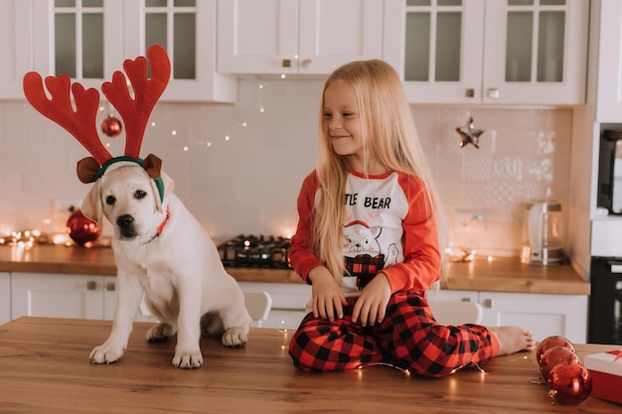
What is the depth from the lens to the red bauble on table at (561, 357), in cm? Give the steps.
Edges: (540, 372), (575, 353)
True span parallel to the image plane ~ 7.5 cm
Span in the image = sqrt((575 - 540)**2 + (372 - 353)**2) = 40 px
Focal length ~ 760 px
Distance from the camera = focal length * true span / span in the image = 760 * 7.5 / 40 = 142.5 cm
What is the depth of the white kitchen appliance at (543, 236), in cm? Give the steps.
Edges: (543, 200), (545, 264)
True span parallel to the image plane ~ 25.0 cm
Span in the image = sqrt((545 - 543)**2 + (264 - 200)**2) = 64 px
Distance from the camera = focal length * true span / span in the image = 760 * 25.0 / 64 = 296.9 cm
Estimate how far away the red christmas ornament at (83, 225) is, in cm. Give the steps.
Edges: (68, 217), (97, 240)
True span parallel to the image plane ~ 15.0 cm
Span in the image = sqrt((97 - 68)**2 + (240 - 217)**2) = 37 px
Distance from the camera = focal length * true span / span in the image = 760 * 15.0 / 37 = 308.1 cm
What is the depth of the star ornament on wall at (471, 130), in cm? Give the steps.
Edges: (470, 115), (470, 144)
True span parallel to the image plane ~ 11.3 cm
Span in the image = 144 - 115 = 29 px
Distance from the camera = focal length * true span / span in the image = 760 * 11.3 / 29 = 296.1 cm
